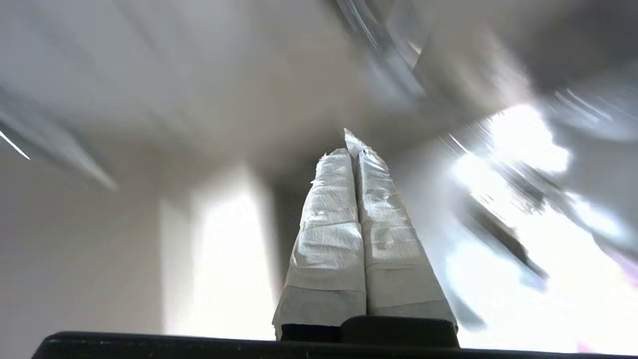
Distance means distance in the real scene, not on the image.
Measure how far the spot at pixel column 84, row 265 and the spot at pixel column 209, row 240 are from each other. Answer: 16.3cm.
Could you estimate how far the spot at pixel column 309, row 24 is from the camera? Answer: 36.3cm.
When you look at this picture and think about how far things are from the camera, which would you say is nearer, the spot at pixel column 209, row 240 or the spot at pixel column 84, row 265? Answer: The spot at pixel column 84, row 265.
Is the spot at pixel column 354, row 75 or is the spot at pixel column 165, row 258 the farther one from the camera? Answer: The spot at pixel column 165, row 258.
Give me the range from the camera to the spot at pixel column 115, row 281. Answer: 44.4cm.
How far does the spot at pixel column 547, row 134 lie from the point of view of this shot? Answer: 41.3cm.
